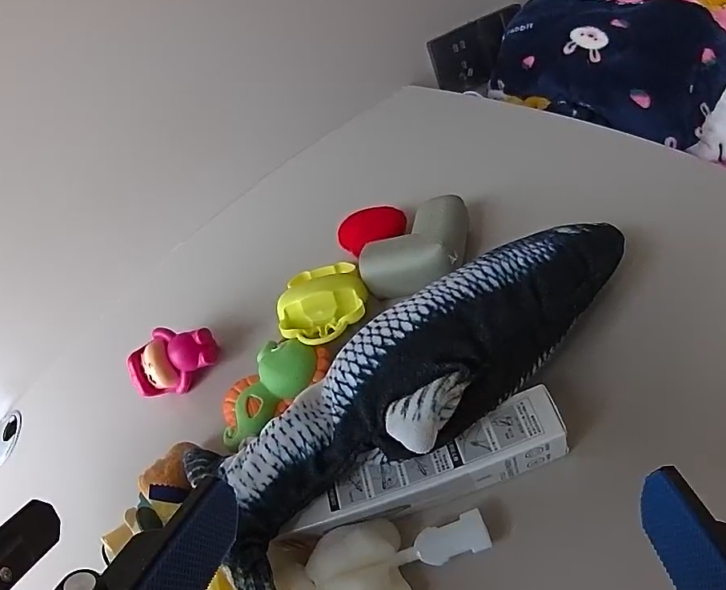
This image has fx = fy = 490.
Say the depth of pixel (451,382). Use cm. 16.4 cm.
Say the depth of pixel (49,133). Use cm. 35.0 cm.
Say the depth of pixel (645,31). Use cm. 39.3 cm.
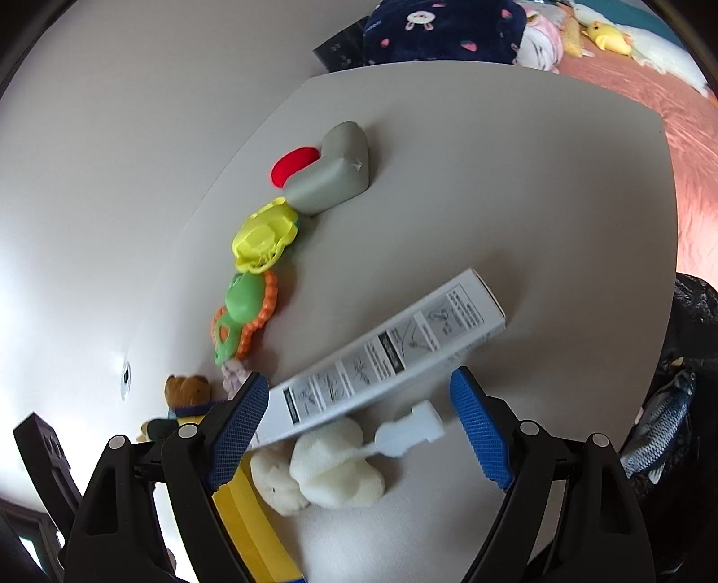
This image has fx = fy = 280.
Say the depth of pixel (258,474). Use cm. 11.9 cm.
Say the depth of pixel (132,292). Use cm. 30.5 cm.
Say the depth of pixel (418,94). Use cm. 19.6 cm.
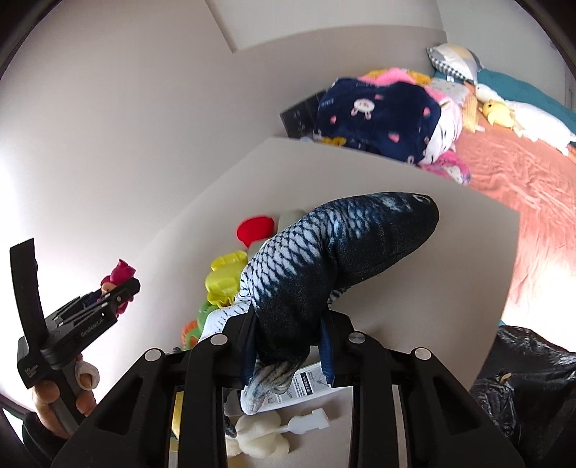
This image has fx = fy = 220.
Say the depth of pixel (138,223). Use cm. 33.6 cm.
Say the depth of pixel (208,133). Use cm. 35.7 cm.
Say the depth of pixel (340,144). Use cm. 44.2 cm.
